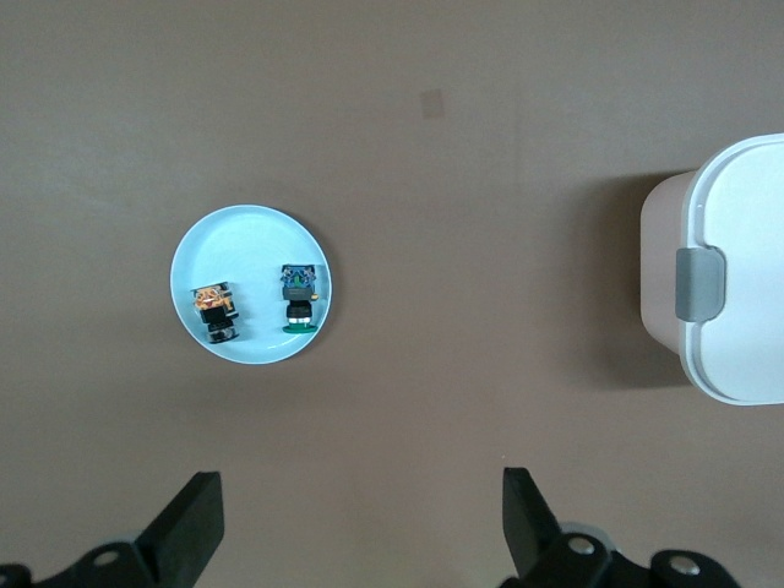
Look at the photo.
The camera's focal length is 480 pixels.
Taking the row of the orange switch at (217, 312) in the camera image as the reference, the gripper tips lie below it.
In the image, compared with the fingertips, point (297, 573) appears lower.
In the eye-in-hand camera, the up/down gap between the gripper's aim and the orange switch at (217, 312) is 1.4 cm up.
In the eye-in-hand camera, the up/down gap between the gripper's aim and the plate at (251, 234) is 10.3 cm up.
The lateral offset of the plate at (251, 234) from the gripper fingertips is 15.7 cm left.
